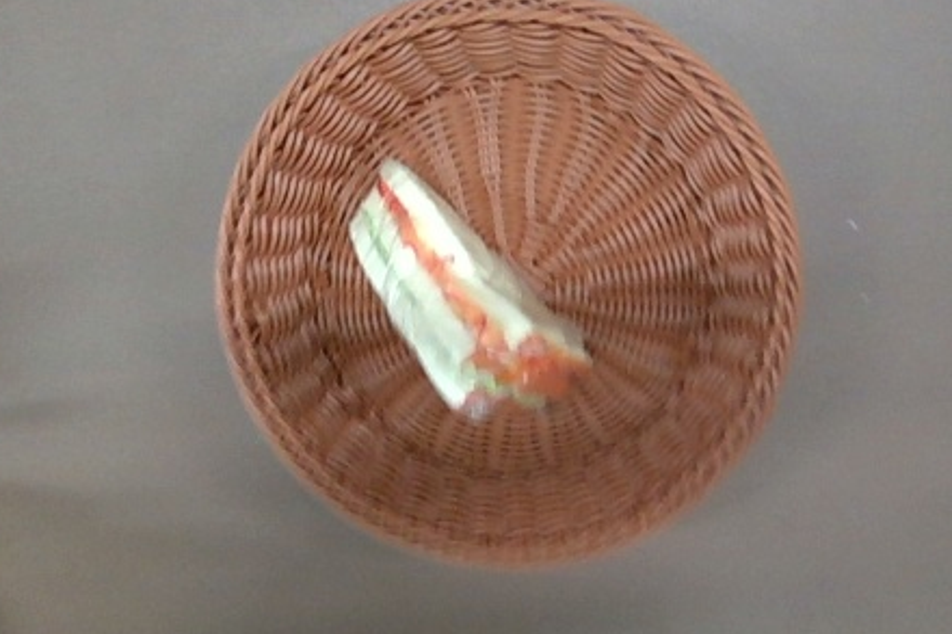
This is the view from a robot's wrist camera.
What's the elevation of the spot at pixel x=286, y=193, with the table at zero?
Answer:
3.6 cm
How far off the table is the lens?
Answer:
47.2 cm
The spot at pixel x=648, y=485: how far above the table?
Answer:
4.3 cm
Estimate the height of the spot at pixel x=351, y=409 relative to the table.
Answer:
1.8 cm
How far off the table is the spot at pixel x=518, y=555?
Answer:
6.1 cm
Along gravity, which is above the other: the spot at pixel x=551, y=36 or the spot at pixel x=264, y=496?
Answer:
the spot at pixel x=551, y=36
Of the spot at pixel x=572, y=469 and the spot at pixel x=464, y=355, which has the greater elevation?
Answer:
the spot at pixel x=464, y=355
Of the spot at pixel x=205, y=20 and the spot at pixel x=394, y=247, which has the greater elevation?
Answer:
the spot at pixel x=394, y=247
